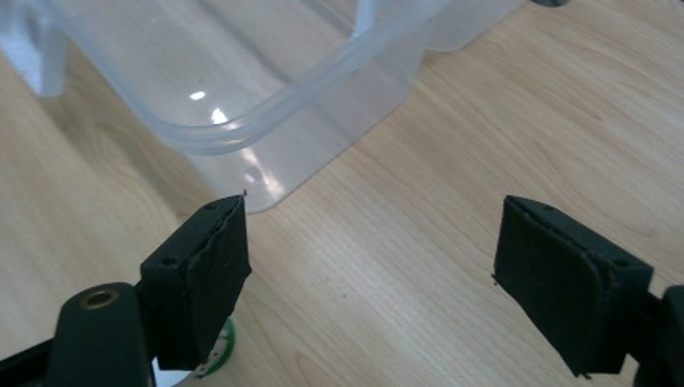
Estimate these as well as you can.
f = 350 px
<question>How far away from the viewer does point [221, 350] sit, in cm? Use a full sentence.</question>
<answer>The camera sees point [221, 350] at a depth of 19.5 centimetres.</answer>
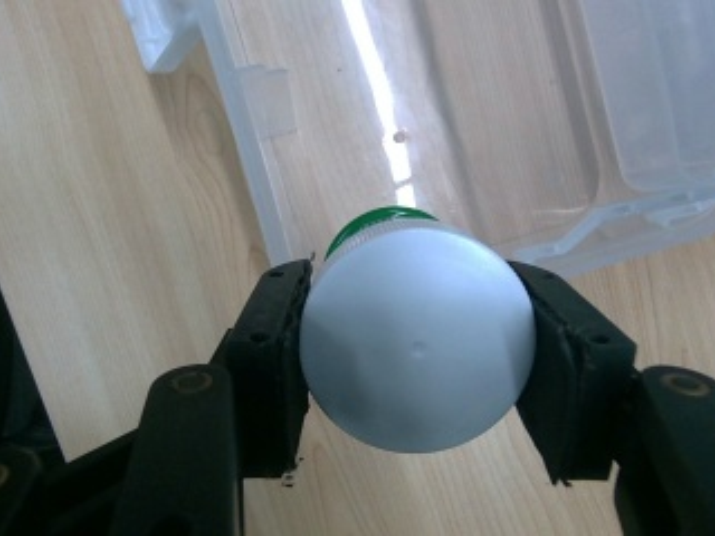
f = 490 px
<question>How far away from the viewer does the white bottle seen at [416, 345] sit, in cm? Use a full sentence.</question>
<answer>The camera sees the white bottle seen at [416, 345] at a depth of 8.1 centimetres.</answer>
